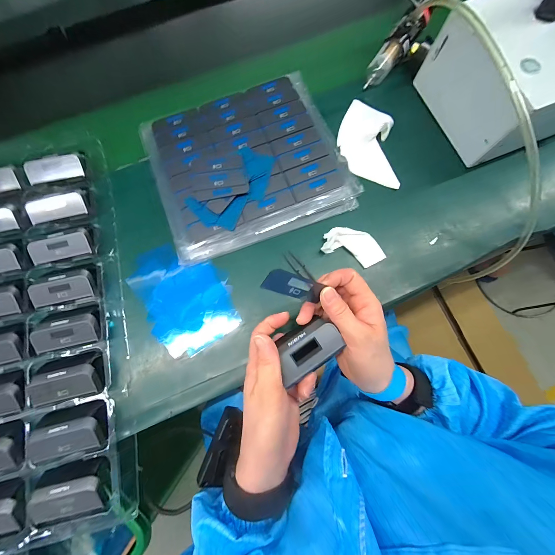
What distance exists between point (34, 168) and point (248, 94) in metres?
0.326

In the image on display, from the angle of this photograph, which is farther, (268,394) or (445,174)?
(445,174)

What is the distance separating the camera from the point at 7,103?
0.713 metres

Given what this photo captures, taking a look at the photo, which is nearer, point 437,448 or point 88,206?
point 437,448

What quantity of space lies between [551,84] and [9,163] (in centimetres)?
74.9

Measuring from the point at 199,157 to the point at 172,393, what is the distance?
319 mm

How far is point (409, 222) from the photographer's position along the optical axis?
1.227 ft

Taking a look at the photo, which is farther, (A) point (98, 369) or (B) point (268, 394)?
(A) point (98, 369)

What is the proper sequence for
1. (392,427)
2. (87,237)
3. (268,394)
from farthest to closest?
(87,237), (392,427), (268,394)

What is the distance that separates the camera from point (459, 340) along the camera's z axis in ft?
2.399

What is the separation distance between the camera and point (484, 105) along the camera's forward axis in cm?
32.1

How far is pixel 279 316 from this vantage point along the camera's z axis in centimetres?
26.4

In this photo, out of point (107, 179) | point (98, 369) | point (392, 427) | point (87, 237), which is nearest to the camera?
point (392, 427)

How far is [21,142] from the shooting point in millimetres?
366

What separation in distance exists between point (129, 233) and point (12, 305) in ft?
0.526

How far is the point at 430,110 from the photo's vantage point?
39.4 cm

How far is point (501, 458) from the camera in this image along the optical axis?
199mm

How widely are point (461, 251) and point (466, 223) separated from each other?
4.3 cm

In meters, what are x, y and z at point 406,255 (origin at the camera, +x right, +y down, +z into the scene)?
(0.183, -0.031, 0.353)

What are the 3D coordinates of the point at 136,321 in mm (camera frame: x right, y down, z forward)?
(-185, 58, 327)

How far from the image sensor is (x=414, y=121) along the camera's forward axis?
40.8 centimetres

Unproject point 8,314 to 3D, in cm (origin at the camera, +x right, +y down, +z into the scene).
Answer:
(-33.8, 4.6, 31.3)

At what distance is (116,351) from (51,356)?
0.072 meters
